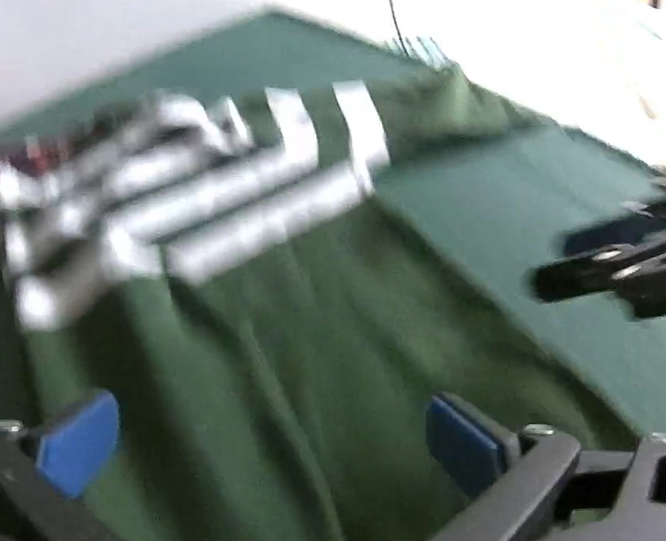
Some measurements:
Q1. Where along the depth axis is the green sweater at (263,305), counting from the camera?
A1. Approx. 30.4 centimetres

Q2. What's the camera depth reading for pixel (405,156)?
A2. Approx. 42.4 centimetres

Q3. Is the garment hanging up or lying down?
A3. Lying down

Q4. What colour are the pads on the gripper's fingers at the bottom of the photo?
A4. The pads are blue.

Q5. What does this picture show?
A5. A blurry close-up shows a dark green garment with white stripes lying on a green surface, with parts of a gripper with blue pads at the edges.

